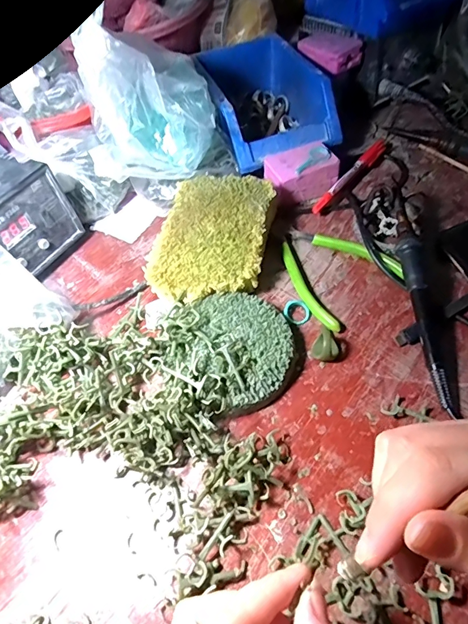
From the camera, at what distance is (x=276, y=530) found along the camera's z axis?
0.27m

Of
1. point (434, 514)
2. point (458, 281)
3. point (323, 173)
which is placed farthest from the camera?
point (323, 173)

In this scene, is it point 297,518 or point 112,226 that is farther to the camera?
point 112,226

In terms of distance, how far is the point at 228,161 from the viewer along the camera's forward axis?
44.8 centimetres

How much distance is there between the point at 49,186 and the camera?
0.38 metres

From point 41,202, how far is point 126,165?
3.31 inches

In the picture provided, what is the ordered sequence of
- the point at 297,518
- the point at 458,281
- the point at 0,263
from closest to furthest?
the point at 297,518, the point at 0,263, the point at 458,281

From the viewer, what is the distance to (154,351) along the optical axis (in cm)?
32.6

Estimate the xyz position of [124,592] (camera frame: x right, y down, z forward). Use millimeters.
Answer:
(-66, 170, 255)

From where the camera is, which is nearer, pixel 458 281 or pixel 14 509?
pixel 14 509

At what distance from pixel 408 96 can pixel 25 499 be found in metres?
0.56

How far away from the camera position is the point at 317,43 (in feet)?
1.66

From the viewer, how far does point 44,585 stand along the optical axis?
260 mm

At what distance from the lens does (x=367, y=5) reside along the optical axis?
1.484 ft

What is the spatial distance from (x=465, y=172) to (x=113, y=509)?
0.48 meters

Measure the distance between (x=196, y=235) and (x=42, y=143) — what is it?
0.20 m

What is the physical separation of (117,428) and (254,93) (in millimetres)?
452

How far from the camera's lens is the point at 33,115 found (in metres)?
0.46

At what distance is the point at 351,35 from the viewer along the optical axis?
0.51m

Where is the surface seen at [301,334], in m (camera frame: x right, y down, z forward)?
(0.057, 0.019, 0.357)

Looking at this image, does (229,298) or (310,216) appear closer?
(229,298)

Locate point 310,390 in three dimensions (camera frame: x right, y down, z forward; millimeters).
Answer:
(59, 61, 323)

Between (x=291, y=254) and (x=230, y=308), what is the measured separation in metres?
0.09
